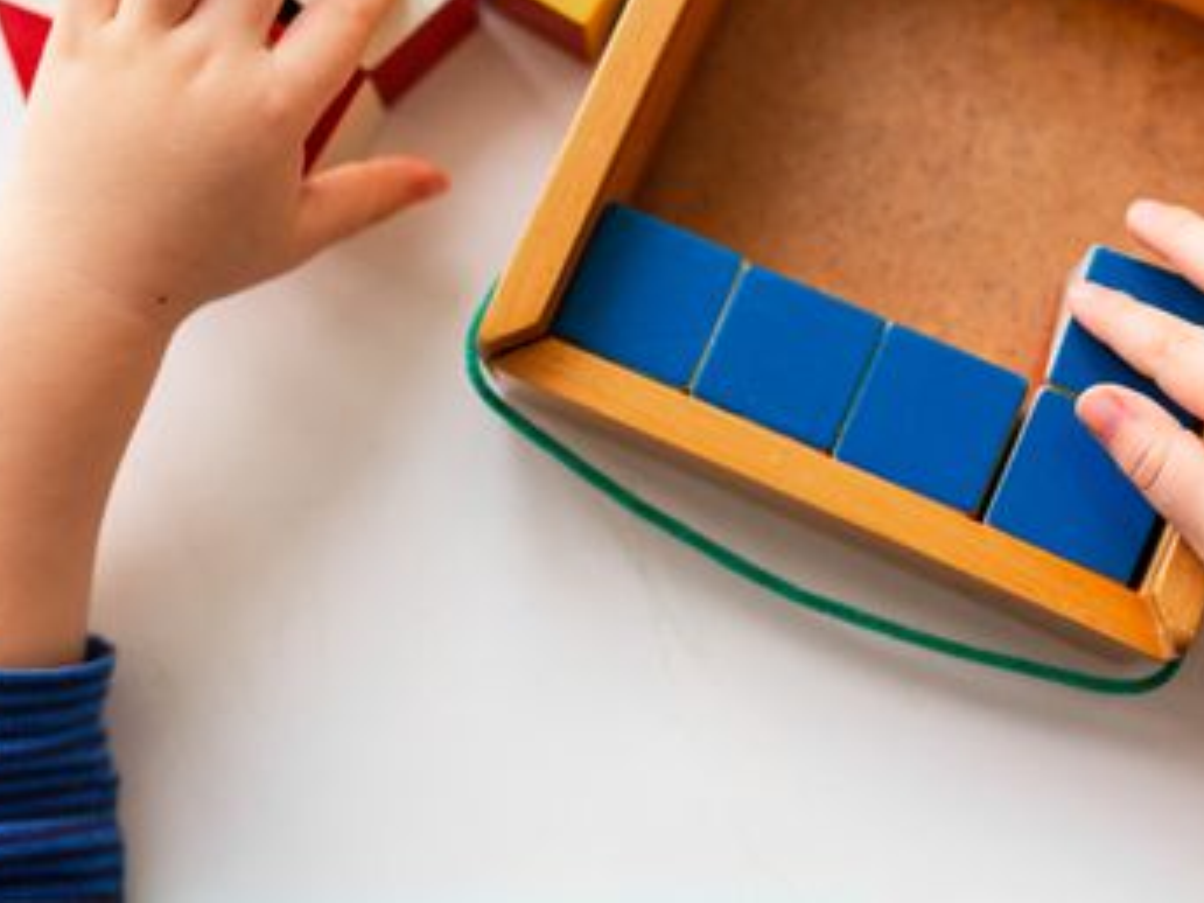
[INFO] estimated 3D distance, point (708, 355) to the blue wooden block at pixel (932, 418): 4.4 centimetres
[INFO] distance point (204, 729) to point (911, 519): 15.6 centimetres
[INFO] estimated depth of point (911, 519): 45.8 centimetres
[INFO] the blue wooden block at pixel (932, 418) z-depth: 46.8 centimetres
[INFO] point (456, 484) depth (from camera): 51.3 centimetres
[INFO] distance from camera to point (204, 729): 50.6 centimetres
